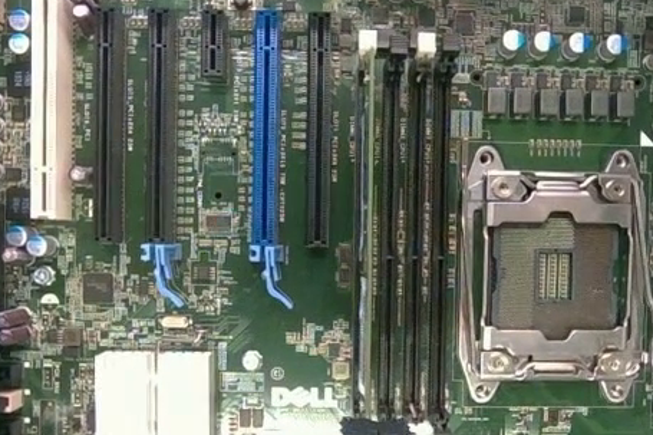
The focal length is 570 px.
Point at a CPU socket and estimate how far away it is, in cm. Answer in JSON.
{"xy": [557, 303], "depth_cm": 22.7}
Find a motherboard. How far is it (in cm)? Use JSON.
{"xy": [426, 168], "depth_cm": 22.6}
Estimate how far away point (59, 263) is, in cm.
22.3
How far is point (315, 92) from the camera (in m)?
0.222
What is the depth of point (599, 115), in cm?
22.4
